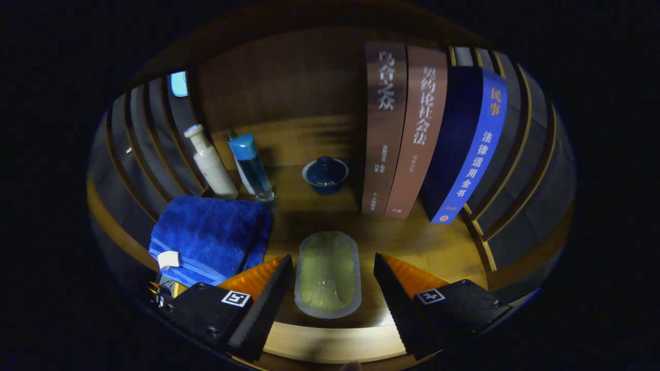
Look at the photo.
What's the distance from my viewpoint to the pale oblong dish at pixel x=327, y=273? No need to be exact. 15 cm
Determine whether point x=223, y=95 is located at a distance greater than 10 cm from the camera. yes
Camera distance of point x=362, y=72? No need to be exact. 22 cm
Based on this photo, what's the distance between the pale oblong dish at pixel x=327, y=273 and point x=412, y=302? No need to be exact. 10 cm
